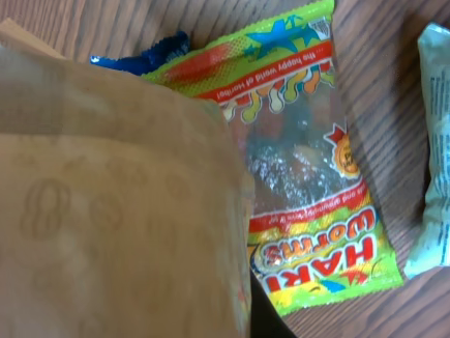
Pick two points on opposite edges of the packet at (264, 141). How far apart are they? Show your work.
Physical span ≈ 16.2 cm
Edge pixels: (237, 33), (306, 306)
Span in pixels = √((306 − 237)² + (306 − 33)²) = 282 px
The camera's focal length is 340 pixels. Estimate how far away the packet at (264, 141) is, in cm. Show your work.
Depth = focal length × physical span ÷ span in pixels = 340 × 16.2 ÷ 282 = 19.5 cm
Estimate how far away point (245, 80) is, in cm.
17.4
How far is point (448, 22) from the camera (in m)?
0.160
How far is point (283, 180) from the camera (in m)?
0.176
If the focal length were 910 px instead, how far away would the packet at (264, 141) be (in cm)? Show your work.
Depth = focal length × physical span ÷ span in pixels = 910 × 16.2 ÷ 282 = 52.3 cm
